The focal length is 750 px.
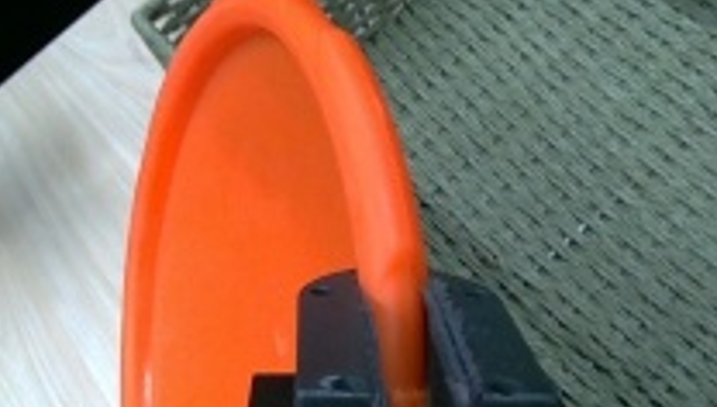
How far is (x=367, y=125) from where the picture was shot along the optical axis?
115mm

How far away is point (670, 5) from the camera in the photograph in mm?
415

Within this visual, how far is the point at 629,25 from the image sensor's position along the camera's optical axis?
41.7 cm

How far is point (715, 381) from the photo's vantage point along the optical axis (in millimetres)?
307

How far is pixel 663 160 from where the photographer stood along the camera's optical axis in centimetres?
36.8

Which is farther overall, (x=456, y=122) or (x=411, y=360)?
(x=456, y=122)

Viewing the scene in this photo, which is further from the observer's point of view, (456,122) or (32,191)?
(32,191)

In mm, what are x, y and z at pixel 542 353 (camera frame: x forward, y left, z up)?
(334, -82, -67)

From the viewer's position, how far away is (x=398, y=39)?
46.4 centimetres

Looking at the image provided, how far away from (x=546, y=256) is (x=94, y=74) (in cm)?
36.9

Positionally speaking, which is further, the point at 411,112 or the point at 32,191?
the point at 32,191

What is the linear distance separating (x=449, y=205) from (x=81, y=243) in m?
0.241

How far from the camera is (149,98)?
524 mm

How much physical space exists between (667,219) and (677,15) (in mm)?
122

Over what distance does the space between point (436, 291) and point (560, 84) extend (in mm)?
332

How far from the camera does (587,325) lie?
0.335 metres

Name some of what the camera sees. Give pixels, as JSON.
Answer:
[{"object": "plate", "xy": [253, 291]}]

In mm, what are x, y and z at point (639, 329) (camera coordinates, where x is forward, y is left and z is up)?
(328, -122, -55)
